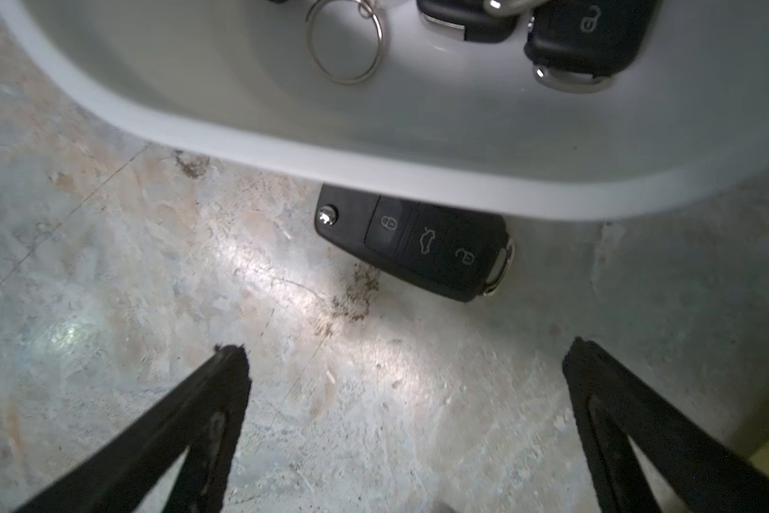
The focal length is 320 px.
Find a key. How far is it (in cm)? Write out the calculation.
Position in the image: (415, 249)
Edge pixels: (316, 230), (508, 263)
Size in pixels = √((508 − 316)² + (263 − 230)²) = 195 px
True size ≈ 7.3 cm
Distance from the camera = focal length × true size ÷ size in pixels = 320 × 7.3 ÷ 195 = 12.0 cm
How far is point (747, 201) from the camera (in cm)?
11.3
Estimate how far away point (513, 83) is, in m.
0.113
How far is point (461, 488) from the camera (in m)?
0.130
